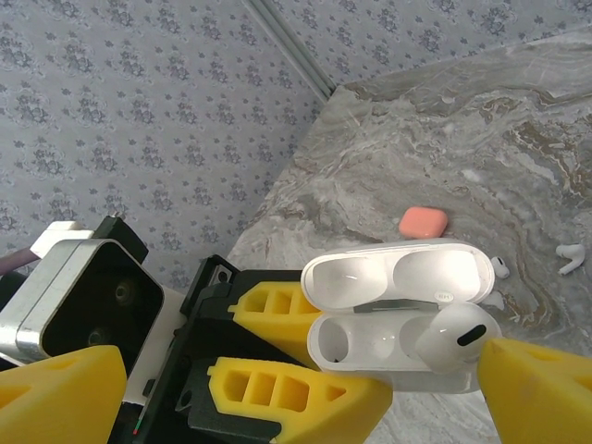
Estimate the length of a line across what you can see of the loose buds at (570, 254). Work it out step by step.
Real size ≈ 2.3 cm
Edges: (570, 245), (572, 270)
Size in pixels = √((572 − 570)² + (270 − 245)²) = 25 px
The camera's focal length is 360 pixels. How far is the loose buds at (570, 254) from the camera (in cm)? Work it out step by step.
Depth = focal length × real size ÷ size in pixels = 360 × 2.3 ÷ 25 = 33.1 cm
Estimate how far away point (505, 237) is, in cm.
39.8
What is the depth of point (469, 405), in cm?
33.0
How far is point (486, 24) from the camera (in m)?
0.580
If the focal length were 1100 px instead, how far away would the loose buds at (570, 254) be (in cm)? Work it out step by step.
Depth = focal length × real size ÷ size in pixels = 1100 × 2.3 ÷ 25 = 101.2 cm
